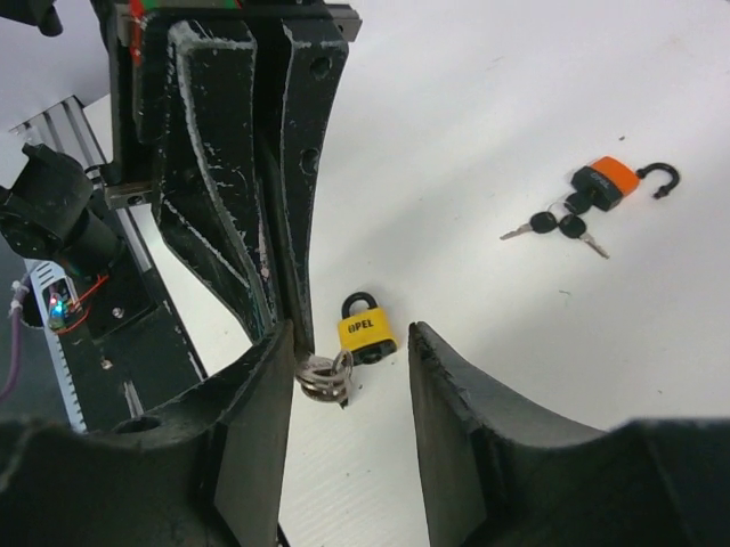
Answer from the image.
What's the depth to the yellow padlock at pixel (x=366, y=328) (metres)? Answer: About 0.420 metres.
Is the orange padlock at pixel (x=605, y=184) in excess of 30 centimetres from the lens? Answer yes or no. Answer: Yes.
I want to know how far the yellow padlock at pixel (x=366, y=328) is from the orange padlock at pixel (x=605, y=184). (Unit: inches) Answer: Around 10.0 inches, point to point.
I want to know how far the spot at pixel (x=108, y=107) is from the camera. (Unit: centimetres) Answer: It's roughly 66.8 centimetres from the lens.
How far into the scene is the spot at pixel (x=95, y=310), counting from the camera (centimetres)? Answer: 49.9 centimetres or so.
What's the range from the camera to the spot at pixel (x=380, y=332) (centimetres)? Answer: Its depth is about 41.5 centimetres.
